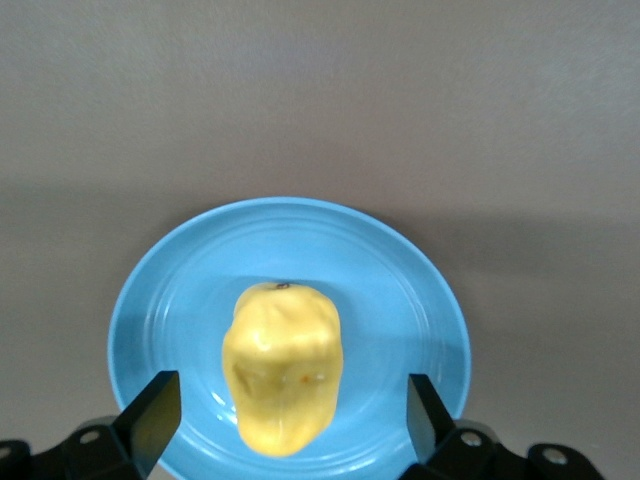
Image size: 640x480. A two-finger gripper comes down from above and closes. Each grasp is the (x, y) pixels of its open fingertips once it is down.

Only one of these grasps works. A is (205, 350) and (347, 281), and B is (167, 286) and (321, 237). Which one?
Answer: A

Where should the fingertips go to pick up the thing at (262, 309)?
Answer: [[213, 358], [363, 351]]

